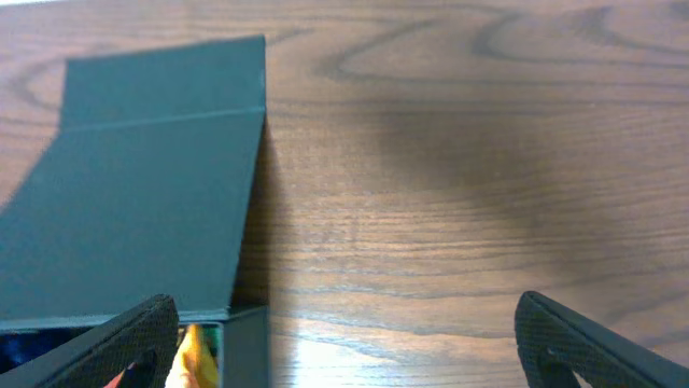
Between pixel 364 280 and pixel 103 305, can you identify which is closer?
pixel 103 305

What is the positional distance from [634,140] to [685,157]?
3.7 cm

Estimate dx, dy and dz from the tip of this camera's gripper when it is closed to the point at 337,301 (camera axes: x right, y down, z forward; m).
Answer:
(-0.003, 0.049, 0.176)

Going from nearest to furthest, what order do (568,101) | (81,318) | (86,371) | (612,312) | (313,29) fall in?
(86,371) < (81,318) < (612,312) < (568,101) < (313,29)

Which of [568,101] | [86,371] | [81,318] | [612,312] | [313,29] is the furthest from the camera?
[313,29]

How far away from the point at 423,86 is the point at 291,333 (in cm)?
23.1

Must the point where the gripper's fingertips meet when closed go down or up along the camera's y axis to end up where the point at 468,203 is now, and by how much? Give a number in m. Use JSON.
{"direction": "up", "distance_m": 0.026}

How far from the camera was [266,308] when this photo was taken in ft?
0.89

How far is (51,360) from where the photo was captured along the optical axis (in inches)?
2.46

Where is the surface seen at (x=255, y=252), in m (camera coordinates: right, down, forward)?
(-0.070, 0.049, 0.285)

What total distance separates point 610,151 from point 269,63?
11.72 inches

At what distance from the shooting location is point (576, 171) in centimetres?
27.5

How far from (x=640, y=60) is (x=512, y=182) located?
15.3 centimetres

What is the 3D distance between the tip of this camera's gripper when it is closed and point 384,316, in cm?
18.3

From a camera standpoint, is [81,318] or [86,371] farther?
[81,318]

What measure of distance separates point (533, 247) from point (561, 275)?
2.8cm

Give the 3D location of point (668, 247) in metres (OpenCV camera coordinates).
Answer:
(0.242, 0.041, 0.257)

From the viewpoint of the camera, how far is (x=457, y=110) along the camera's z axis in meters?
0.29

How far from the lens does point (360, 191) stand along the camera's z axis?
288 millimetres

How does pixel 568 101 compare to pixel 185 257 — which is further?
pixel 568 101

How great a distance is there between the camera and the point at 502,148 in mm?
284

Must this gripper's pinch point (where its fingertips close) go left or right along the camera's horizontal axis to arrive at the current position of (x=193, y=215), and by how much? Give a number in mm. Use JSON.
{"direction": "left", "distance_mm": 102}

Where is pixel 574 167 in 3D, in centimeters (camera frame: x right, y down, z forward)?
(18.5, -2.0, 27.6)

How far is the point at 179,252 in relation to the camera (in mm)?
223

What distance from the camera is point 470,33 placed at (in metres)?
0.31

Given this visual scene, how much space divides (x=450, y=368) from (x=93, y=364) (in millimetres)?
244

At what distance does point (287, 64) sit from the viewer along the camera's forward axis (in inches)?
12.59
